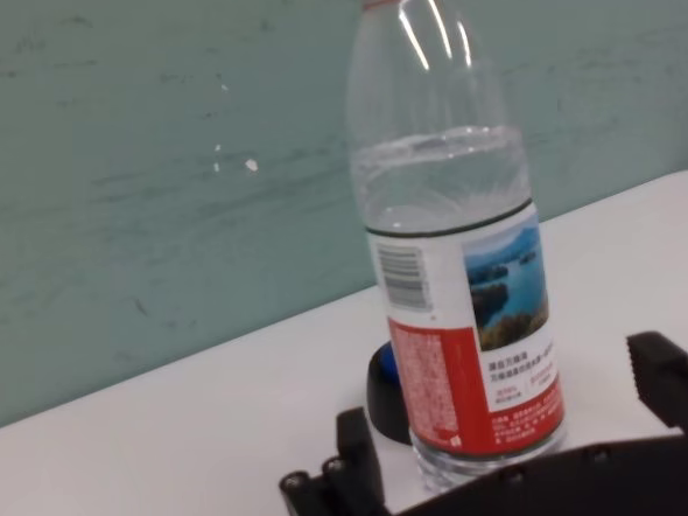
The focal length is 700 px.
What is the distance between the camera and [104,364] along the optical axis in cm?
50.5

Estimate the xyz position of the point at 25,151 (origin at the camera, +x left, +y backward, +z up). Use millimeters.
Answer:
(205, -456, 69)

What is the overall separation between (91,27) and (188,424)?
0.857 feet

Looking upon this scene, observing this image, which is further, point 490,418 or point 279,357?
point 279,357

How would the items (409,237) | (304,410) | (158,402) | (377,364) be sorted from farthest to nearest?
(158,402), (304,410), (377,364), (409,237)

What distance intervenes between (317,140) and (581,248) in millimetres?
230

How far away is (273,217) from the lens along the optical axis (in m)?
0.540

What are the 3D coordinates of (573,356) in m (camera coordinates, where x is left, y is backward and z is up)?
(-0.131, -0.404, -0.057)

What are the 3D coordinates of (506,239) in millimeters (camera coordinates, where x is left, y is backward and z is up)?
(-57, -244, 6)

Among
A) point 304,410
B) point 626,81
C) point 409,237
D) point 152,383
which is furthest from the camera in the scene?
point 626,81

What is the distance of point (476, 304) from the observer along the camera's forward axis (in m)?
0.247

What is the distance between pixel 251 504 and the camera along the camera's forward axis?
1.091 ft

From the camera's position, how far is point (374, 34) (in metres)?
0.243

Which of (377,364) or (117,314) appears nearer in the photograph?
(377,364)

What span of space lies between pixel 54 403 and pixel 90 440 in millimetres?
81

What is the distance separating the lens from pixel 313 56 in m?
0.529

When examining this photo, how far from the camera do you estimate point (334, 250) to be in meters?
0.568

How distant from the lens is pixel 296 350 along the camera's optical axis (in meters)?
0.494

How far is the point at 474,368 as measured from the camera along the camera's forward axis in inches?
10.03

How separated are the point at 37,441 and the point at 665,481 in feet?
1.330

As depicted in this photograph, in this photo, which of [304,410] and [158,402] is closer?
[304,410]

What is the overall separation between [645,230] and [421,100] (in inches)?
15.94

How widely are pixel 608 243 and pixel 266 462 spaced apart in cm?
34.7
